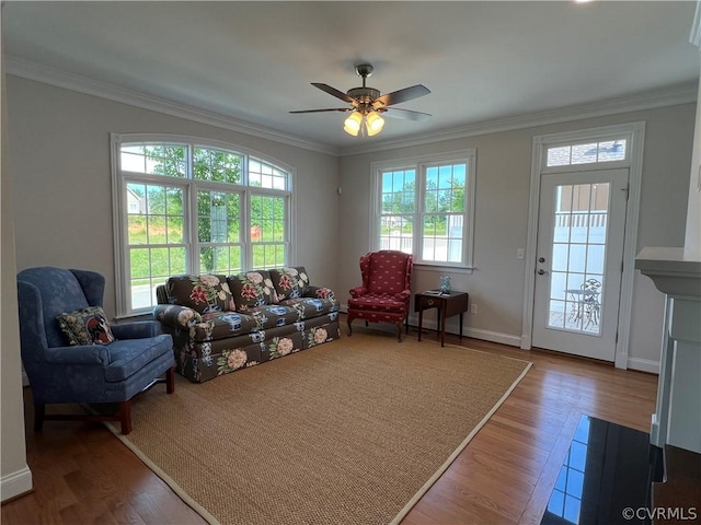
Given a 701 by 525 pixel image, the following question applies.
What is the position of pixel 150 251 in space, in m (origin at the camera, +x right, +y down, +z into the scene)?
(-2.11, -0.12, 3.88)

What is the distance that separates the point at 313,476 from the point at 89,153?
338 cm

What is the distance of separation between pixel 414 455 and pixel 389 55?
9.02ft

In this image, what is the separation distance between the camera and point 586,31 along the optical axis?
2355 mm

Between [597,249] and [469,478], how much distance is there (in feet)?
9.60

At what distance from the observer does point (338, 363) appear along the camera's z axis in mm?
3723

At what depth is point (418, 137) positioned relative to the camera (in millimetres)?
4961

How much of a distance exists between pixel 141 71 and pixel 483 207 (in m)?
3.82

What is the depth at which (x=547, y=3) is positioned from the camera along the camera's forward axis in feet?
6.80

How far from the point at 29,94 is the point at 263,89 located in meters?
1.89

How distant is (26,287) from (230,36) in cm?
207

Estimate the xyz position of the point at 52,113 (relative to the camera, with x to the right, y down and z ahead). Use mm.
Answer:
(-2553, -1279, 3141)

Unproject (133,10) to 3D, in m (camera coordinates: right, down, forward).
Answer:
(-1.31, -1.52, 2.21)

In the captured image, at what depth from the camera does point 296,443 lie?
2.32 meters

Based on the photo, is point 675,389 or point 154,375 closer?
point 675,389

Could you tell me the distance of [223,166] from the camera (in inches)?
176

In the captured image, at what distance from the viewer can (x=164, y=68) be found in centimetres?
303

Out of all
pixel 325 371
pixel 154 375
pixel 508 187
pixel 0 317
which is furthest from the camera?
pixel 508 187

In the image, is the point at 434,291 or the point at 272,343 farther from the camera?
the point at 434,291

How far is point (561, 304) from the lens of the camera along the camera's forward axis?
4066 millimetres

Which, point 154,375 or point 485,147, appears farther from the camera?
point 485,147

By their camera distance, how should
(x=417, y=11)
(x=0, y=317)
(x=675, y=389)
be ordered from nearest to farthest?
(x=675, y=389) → (x=0, y=317) → (x=417, y=11)

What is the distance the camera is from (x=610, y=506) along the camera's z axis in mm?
1123
